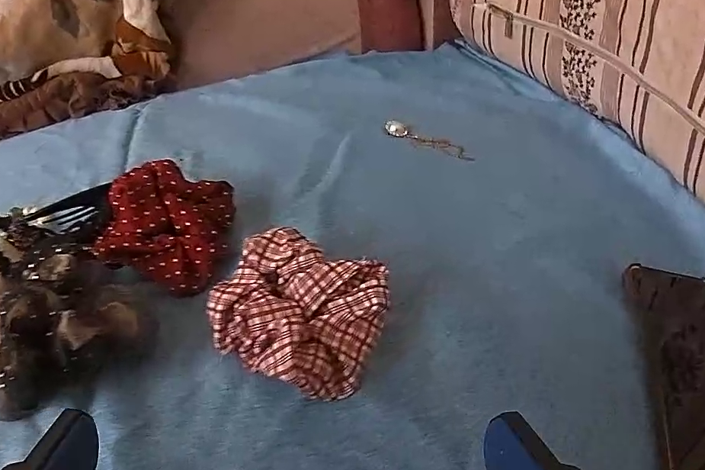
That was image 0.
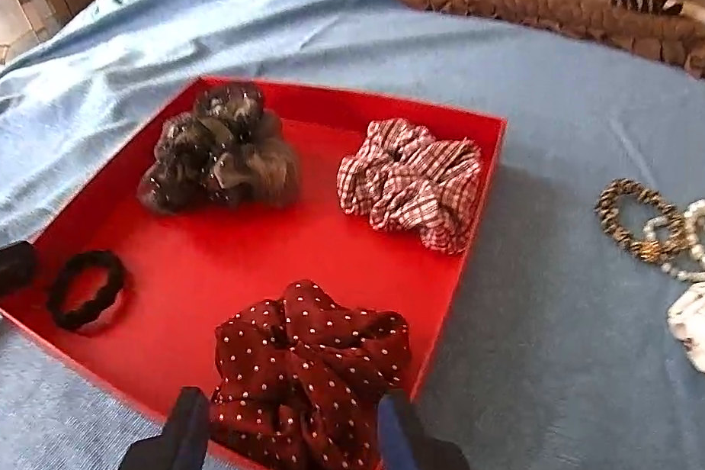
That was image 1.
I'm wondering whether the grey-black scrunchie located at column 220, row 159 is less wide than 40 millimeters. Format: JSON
{"result": false}
